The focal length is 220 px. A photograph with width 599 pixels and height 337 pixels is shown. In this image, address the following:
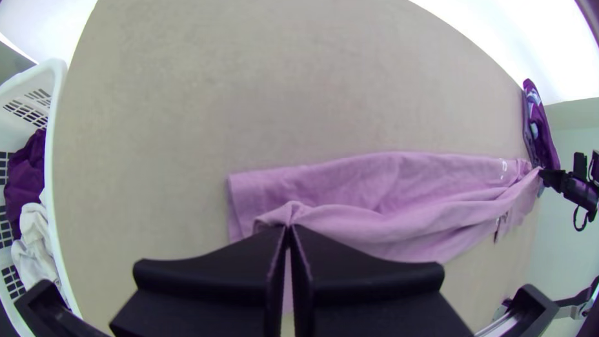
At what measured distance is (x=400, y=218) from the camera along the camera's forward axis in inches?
8.00

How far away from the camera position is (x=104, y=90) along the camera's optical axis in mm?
143

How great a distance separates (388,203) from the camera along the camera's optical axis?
0.209 metres

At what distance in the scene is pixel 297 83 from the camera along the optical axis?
19.3cm

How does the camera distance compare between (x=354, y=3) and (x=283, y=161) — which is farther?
(x=354, y=3)

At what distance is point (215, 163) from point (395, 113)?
0.188 metres

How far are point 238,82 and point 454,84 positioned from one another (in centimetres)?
29.8

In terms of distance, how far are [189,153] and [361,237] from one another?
16.8cm

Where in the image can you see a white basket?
(49, 186)

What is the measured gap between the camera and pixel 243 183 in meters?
0.176

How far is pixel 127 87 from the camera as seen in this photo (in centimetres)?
15.1

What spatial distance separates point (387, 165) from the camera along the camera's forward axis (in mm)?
205

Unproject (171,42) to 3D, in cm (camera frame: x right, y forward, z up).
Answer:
(-12.0, 16.1, 12.1)

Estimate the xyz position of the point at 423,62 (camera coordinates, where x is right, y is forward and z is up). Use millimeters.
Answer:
(167, 238, 140)

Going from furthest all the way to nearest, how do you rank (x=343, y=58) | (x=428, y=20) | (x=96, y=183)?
(x=428, y=20) → (x=343, y=58) → (x=96, y=183)

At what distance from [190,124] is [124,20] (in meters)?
0.161

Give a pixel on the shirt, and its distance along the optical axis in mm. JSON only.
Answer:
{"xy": [381, 181], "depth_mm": 203}

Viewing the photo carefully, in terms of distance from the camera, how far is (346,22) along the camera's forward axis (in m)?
0.208
